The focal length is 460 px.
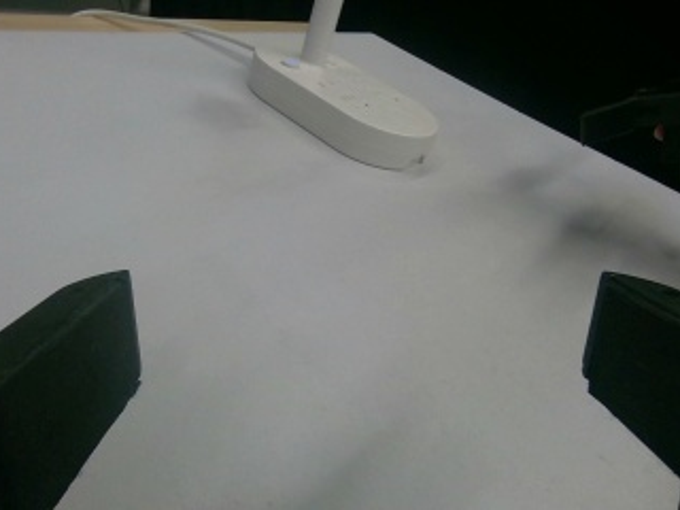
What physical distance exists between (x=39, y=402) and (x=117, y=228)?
7.11 inches

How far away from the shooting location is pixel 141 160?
0.882 ft

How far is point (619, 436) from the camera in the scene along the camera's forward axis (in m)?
0.221

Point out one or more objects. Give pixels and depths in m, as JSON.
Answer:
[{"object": "bare white table", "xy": [134, 200], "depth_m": 0.241}]

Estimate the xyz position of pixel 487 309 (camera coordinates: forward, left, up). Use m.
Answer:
(0.264, -0.083, -0.031)

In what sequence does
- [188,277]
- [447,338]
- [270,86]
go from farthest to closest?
1. [270,86]
2. [447,338]
3. [188,277]

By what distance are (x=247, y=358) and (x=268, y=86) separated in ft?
0.848

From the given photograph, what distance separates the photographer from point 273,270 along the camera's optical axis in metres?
0.234

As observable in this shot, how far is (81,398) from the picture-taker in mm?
67

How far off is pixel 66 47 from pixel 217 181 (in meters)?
0.197

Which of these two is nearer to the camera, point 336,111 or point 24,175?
point 24,175

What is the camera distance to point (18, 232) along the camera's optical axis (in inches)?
7.92

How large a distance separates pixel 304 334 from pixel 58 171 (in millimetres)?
161

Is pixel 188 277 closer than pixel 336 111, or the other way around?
pixel 188 277

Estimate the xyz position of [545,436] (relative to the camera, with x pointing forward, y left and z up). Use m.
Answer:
(0.208, -0.091, -0.081)

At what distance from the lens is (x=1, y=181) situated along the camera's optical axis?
222mm

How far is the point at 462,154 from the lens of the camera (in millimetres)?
424

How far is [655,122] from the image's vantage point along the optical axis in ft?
1.074
